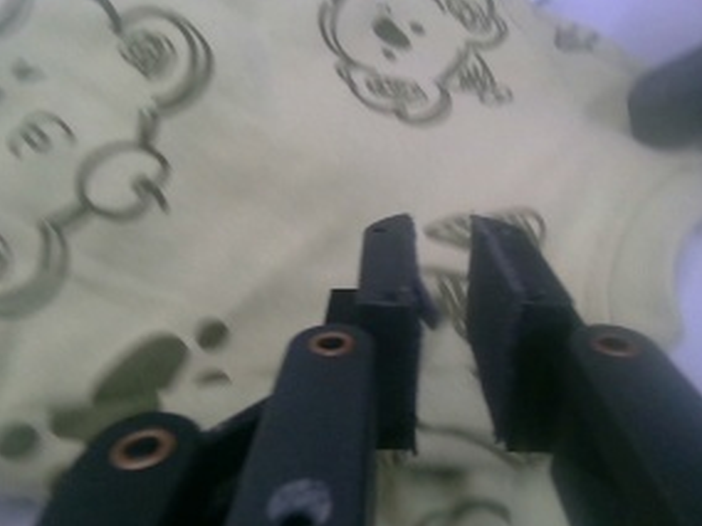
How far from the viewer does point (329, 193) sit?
0.498 ft

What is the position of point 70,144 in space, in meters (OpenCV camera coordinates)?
(-0.070, -0.030, 0.137)

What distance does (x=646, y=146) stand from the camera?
186 millimetres

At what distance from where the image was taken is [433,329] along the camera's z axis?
117mm

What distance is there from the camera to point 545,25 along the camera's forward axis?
0.728 ft

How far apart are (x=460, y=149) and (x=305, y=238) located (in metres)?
0.06

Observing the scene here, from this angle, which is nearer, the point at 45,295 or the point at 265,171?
the point at 45,295

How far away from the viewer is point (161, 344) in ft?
0.35

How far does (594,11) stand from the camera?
23.9cm

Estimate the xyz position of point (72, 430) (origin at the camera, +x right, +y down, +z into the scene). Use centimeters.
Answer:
(-4.9, 3.0, 9.8)

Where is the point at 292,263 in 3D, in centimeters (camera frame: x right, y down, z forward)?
(-1.4, 0.0, 13.2)

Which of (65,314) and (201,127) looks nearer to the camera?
(65,314)

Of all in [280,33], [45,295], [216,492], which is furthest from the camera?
[280,33]

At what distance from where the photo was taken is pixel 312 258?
0.446 feet

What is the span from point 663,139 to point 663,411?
15.9 cm

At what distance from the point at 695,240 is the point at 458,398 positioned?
13.0 cm

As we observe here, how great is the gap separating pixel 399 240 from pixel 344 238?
45 mm

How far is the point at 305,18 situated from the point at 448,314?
117mm

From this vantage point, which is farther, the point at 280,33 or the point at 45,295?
the point at 280,33

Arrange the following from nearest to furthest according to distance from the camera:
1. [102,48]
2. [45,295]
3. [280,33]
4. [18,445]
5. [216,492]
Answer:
[216,492] → [18,445] → [45,295] → [102,48] → [280,33]

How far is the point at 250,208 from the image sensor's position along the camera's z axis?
14.6 centimetres

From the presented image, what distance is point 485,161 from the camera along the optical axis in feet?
0.56

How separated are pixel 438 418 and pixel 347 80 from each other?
0.12 meters
